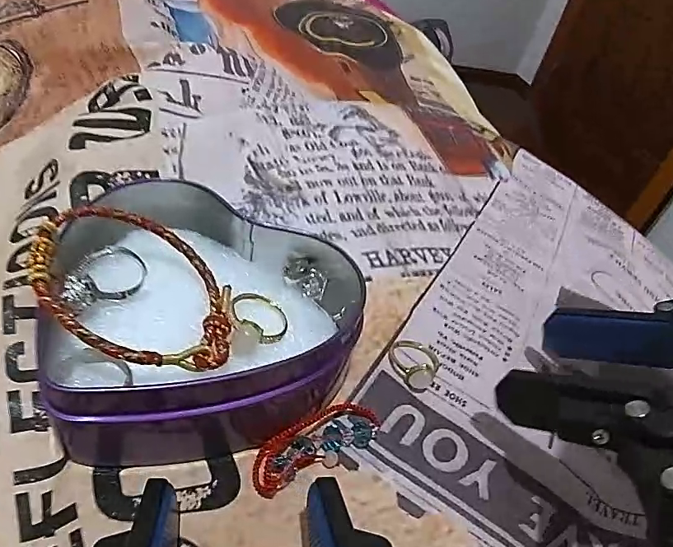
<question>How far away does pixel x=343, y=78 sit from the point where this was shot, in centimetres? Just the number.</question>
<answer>53.1</answer>
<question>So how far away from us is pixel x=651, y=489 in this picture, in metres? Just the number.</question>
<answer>0.091</answer>
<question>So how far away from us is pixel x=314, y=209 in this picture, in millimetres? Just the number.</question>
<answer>226</answer>
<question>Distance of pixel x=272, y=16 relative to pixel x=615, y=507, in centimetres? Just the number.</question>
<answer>59.5</answer>
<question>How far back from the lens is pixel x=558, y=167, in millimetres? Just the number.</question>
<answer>1889</answer>
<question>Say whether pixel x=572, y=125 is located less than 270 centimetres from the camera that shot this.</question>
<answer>Yes</answer>
